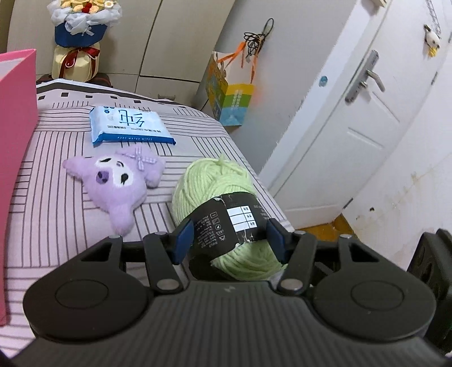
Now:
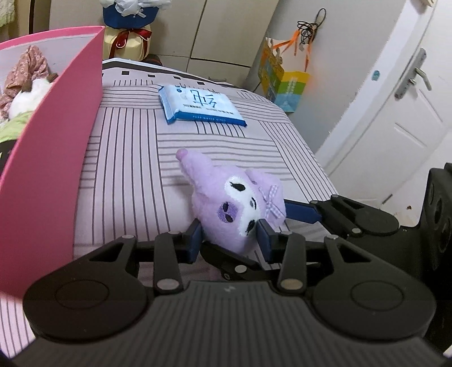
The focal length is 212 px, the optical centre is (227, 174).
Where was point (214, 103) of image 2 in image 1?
[141, 122]
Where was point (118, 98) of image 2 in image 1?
[53, 121]
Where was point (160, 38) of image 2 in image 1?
[109, 56]
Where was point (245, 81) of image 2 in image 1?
[195, 96]
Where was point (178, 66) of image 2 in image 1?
[127, 84]
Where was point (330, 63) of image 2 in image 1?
[276, 73]
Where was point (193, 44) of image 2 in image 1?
[142, 61]
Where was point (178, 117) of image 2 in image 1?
[103, 138]
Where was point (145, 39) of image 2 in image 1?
[93, 58]
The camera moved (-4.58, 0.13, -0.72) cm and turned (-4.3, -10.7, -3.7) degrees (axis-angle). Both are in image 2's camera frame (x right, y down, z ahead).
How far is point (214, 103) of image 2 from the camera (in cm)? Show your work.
In image 1: (141, 122)
Lens distortion: too large to triangulate
Estimated depth ≈ 30.8 cm
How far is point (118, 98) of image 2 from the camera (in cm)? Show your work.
In image 1: (53, 121)
Lens distortion: too large to triangulate
Estimated depth ≈ 27.6 cm
